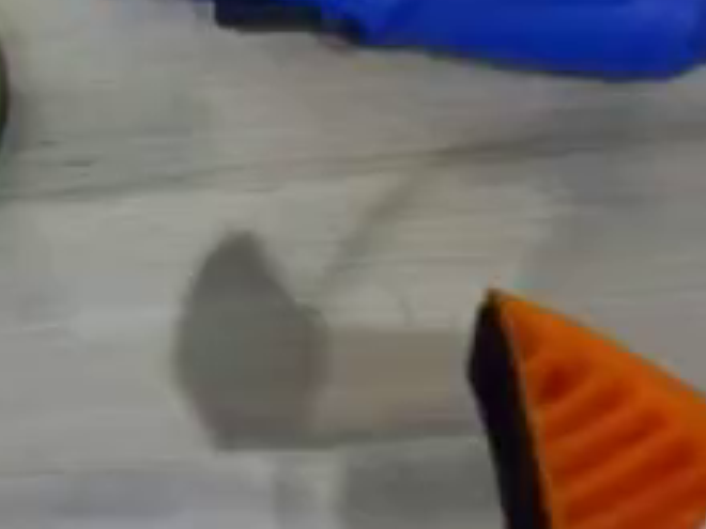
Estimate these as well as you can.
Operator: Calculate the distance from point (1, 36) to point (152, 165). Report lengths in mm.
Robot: ~71 mm
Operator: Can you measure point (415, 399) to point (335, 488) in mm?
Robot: ~40 mm
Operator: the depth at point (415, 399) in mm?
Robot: ~395 mm
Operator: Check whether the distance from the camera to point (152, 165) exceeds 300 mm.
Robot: yes
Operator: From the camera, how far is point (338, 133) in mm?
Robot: ~394 mm
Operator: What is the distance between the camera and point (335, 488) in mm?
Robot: ~396 mm
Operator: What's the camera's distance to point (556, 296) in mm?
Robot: ~392 mm
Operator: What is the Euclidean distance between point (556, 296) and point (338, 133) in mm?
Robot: ~88 mm
